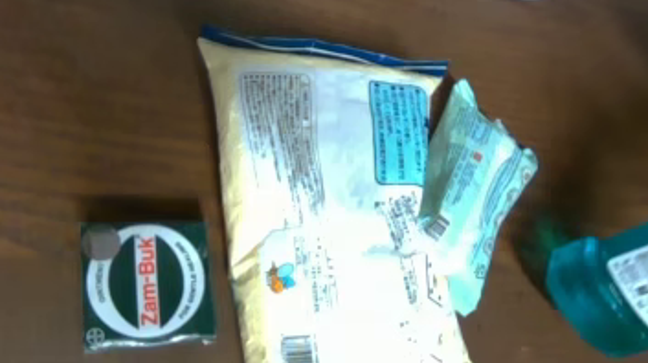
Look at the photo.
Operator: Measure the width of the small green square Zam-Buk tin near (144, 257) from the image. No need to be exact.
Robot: approximately 6 centimetres
